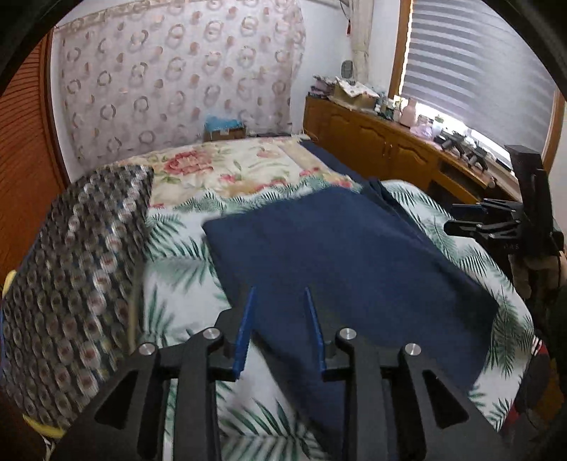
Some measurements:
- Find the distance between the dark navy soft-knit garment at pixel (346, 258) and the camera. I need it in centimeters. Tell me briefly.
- 25.0 centimetres or so.
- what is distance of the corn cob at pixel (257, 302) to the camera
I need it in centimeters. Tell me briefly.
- The camera can't see the corn cob from here.
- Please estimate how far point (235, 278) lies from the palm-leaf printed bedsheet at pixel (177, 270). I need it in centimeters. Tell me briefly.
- Just about 7.2 centimetres.
